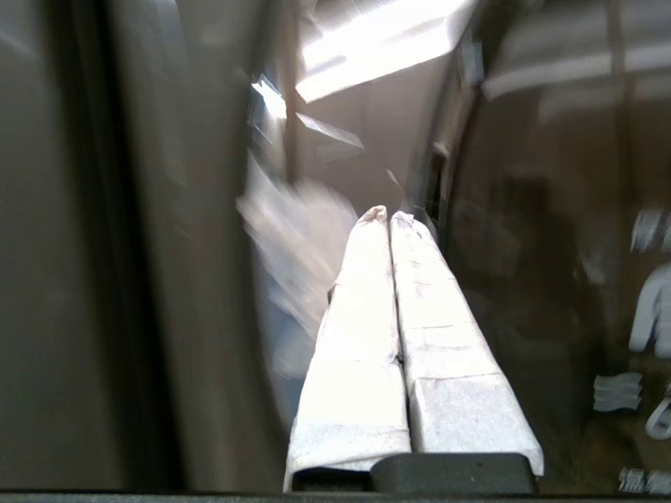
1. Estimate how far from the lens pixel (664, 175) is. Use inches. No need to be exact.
Its depth is about 7 in.
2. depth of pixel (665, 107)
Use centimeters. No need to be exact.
Its depth is about 17 cm.
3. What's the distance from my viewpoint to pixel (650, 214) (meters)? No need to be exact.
0.17 m, roughly.
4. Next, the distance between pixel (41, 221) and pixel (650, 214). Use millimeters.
About 282 mm.
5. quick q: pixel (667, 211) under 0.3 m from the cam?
Yes
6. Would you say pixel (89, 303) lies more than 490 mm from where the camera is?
No
